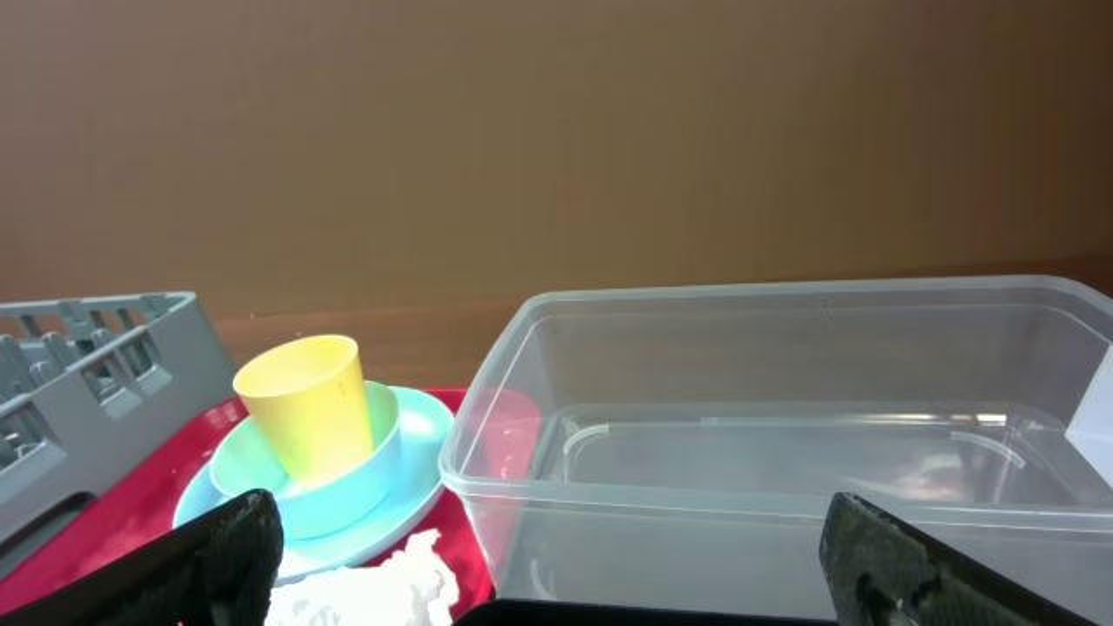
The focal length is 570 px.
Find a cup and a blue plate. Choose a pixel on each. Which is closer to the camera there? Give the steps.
Cup: at (299, 383), depth ≈ 36.0 cm
Blue plate: at (334, 550), depth ≈ 32.1 cm
Comparison: 32.1 < 36.0
Answer: blue plate
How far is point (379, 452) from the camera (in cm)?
34.2
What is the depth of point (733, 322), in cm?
35.7
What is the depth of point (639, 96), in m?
0.529
